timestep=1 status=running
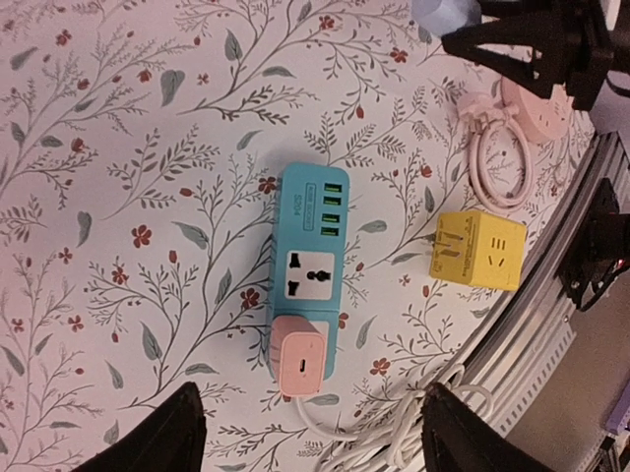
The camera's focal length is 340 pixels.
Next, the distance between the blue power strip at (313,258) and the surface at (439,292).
138 mm
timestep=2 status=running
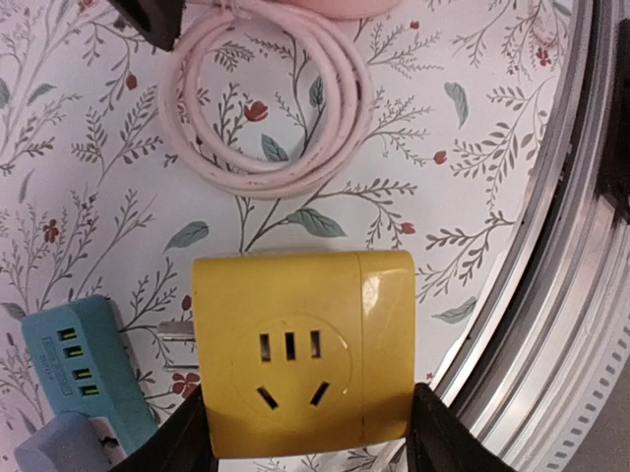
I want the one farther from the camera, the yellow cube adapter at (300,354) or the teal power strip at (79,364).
The teal power strip
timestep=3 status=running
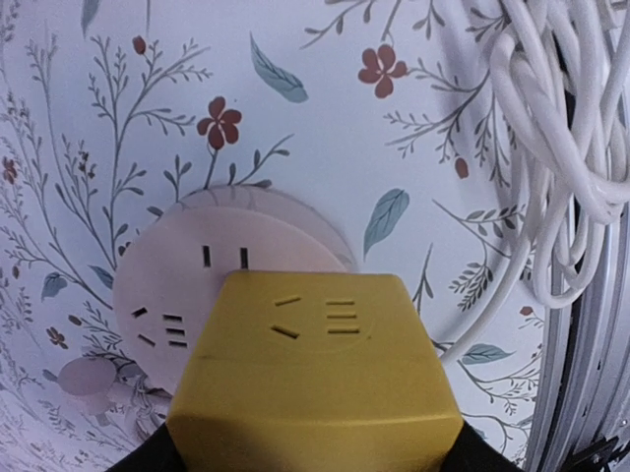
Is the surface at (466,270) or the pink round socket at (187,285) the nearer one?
The pink round socket at (187,285)
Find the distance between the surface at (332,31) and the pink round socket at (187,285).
103 mm
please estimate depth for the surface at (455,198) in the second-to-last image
172 mm
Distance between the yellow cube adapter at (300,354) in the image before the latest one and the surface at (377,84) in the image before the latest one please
149 mm
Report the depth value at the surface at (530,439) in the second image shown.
172 mm
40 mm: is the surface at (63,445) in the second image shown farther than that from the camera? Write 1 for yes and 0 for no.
1
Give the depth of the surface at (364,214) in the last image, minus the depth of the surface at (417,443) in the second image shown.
48 mm
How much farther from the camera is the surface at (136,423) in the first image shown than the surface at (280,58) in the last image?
116 mm
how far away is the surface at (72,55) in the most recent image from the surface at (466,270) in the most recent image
199 mm
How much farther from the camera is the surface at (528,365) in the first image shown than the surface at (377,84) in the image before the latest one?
158 mm
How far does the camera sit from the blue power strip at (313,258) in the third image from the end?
233 mm
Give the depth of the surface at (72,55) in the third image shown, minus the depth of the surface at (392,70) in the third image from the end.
-177 mm
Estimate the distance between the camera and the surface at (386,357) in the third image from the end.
281 mm
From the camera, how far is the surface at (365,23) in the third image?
105 mm
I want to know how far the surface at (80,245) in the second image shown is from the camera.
162 mm
